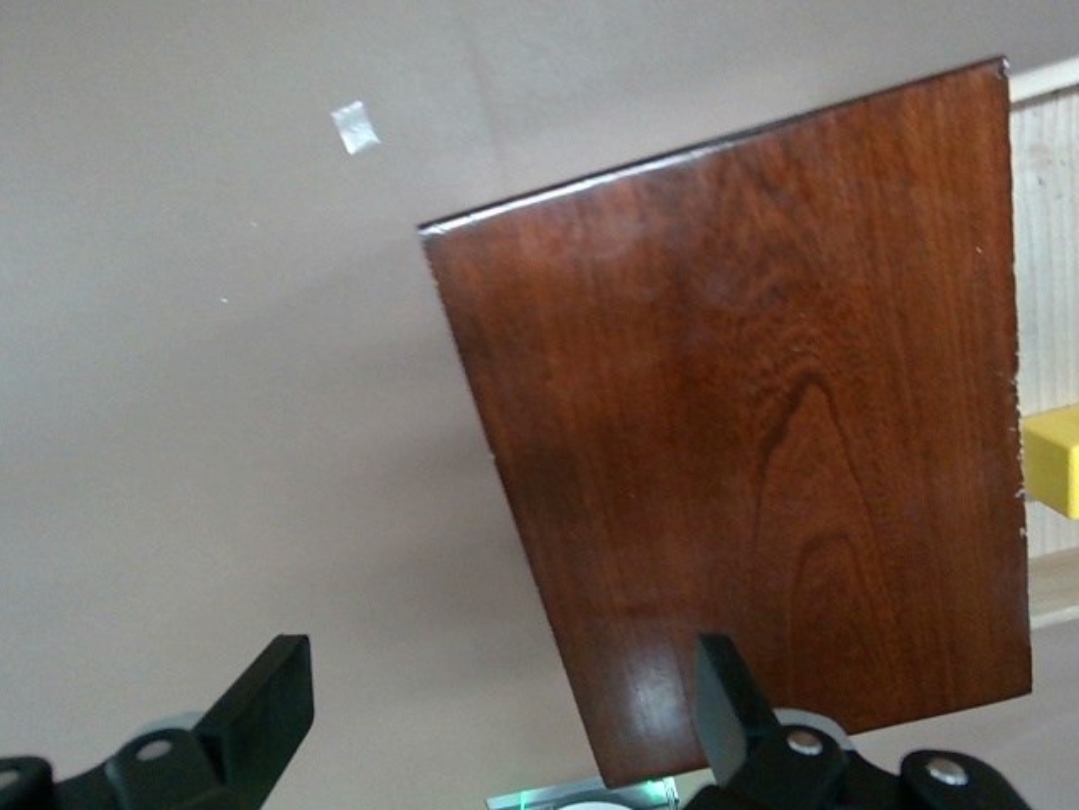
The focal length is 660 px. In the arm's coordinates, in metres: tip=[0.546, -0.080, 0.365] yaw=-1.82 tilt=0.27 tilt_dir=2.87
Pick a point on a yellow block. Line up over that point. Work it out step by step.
Yellow block: at (1051, 434)
Where the gripper would land: (524, 425)
Gap right in the image ≈ 0.308 m
Gap up in the image ≈ -0.035 m
Image right, in the arm's axes = (cos(yaw), sin(yaw)) = (cos(-1.82), sin(-1.82)) = (-0.247, -0.969)
Image up, in the arm's axes = (-sin(yaw), cos(yaw)) = (0.969, -0.247)
Move = gap right × image right + gap up × image up = 0.308 × (-0.247, -0.969) + (-0.035) × (0.969, -0.247) = (-0.110, -0.290) m
Goal = tip + move = (0.546, -0.080) + (-0.110, -0.290) = (0.436, -0.370) m
Length of the move = √((-0.110)² + (-0.290)²) = 0.310 m
Lined up before moving (within 0.02 m)? 0.310 ≥ 0.02, so no
